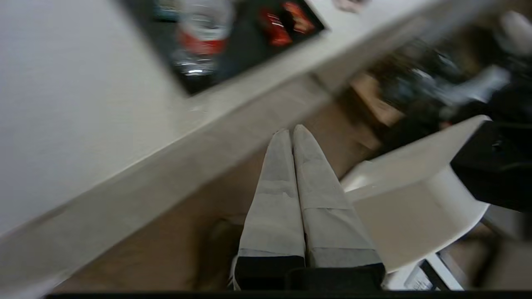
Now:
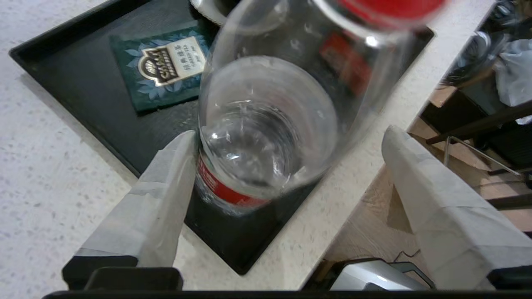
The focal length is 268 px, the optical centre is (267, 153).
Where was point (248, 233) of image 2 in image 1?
[195, 86]
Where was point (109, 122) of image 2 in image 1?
[135, 16]
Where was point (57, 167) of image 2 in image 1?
[105, 29]
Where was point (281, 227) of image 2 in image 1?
[212, 87]
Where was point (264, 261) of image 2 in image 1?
[200, 102]
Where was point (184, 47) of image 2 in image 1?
out of view
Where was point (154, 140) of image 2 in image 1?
[156, 31]
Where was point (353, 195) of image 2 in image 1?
[256, 90]
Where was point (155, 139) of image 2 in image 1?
[157, 31]
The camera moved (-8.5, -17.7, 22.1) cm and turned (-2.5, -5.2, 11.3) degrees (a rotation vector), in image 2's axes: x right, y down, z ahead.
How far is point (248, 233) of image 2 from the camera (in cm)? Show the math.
In image 1: (195, 86)
Lens distortion: small
Without the rotation = (195, 86) rotated by (2.5, 5.2, -11.3) degrees = (207, 88)
Parallax in y = 88 − 233 = -145 px
Pixels from centre = 88 − 153 = -65 px
Depth = (focal length × move down − pixels from centre × move ahead) / parallax = (268 × (-17.7) − (-65) × 22.1) / (-145) = (-4743.6 − (-1436.5)) / (-145) = -3307.1 / (-145) = 22.8 cm
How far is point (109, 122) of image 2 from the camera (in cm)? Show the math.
In image 1: (135, 16)
Lens distortion: small
Without the rotation = (135, 16) rotated by (2.5, 5.2, -11.3) degrees = (137, 33)
Parallax in y = 33 − 122 = -89 px
Pixels from centre = 33 − 153 = -120 px
Depth = (focal length × move down − pixels from centre × move ahead) / parallax = (268 × (-17.7) − (-120) × 22.1) / (-89) = (-4743.6 − (-2652)) / (-89) = -2091.6 / (-89) = 23.5 cm
